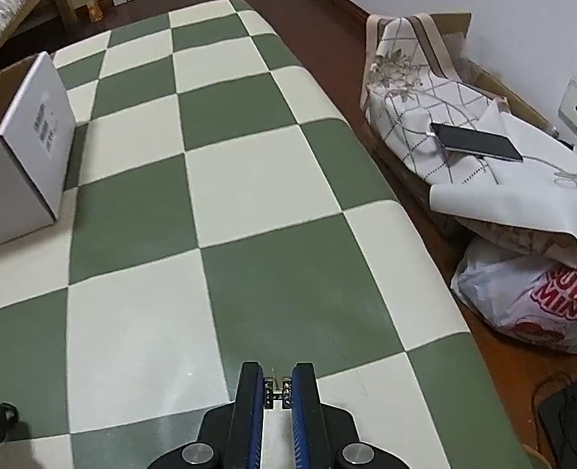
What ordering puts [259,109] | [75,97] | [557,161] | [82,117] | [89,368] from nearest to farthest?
[89,368]
[259,109]
[82,117]
[75,97]
[557,161]

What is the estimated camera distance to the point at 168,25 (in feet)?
1.326

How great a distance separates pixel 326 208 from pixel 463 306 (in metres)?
0.530

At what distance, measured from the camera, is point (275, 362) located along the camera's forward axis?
0.525 ft

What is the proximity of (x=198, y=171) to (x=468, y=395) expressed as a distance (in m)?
0.189

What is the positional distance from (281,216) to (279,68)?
16.1 cm

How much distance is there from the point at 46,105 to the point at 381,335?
0.253 m

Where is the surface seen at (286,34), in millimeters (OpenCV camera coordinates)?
(-3, -742, 1356)

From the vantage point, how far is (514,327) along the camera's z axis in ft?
1.752

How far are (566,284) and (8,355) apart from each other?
0.598 metres

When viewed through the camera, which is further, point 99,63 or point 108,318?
point 99,63

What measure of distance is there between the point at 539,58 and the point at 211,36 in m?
0.638

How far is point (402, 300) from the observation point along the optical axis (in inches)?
6.87

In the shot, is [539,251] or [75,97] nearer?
[75,97]

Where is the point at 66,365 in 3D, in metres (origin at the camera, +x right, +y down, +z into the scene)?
(-0.106, 0.061, 0.163)

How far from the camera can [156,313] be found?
17.8cm

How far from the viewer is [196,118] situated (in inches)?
10.68

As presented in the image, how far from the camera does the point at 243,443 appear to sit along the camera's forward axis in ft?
0.242

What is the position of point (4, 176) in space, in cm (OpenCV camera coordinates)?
(-15.8, -3.7, 18.2)

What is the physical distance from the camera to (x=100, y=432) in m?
0.143

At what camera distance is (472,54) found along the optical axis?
2.677 feet

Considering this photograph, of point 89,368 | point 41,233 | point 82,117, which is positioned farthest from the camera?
point 82,117

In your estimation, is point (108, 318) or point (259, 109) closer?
point (108, 318)
